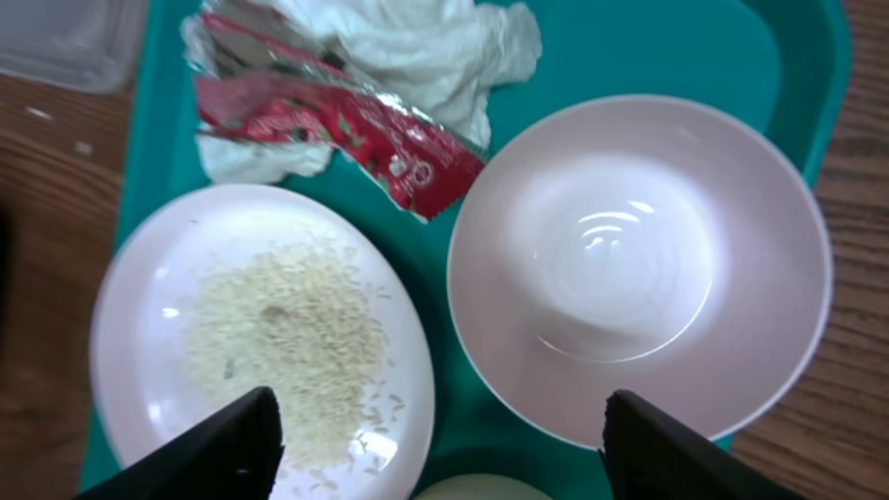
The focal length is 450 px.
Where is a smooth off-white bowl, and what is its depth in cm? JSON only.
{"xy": [641, 271], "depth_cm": 18.5}
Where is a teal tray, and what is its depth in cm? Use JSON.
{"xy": [752, 56], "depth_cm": 17.6}
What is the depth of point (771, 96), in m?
0.17
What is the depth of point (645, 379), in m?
0.18
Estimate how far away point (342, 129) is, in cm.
18.3
